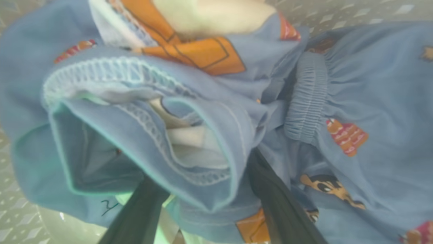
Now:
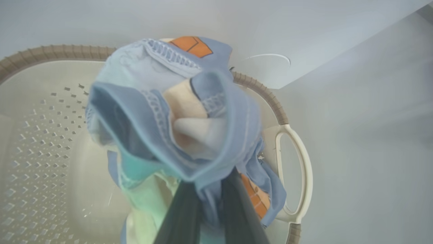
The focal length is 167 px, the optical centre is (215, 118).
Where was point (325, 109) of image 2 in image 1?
out of view
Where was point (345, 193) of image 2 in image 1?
out of view
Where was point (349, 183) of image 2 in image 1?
out of view
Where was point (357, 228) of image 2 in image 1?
out of view
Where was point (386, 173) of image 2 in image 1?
out of view
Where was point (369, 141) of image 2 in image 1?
out of view
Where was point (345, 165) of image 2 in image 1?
out of view
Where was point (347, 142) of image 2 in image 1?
out of view
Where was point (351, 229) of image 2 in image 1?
out of view
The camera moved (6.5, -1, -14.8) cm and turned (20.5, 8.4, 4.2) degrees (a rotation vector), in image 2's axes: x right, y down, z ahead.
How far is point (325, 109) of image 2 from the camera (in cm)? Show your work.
Same point in image 1: out of view, so can't triangulate
Depth ≈ 42.9 cm
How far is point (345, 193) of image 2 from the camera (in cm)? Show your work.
Same point in image 1: out of view, so can't triangulate
Depth ≈ 37.9 cm
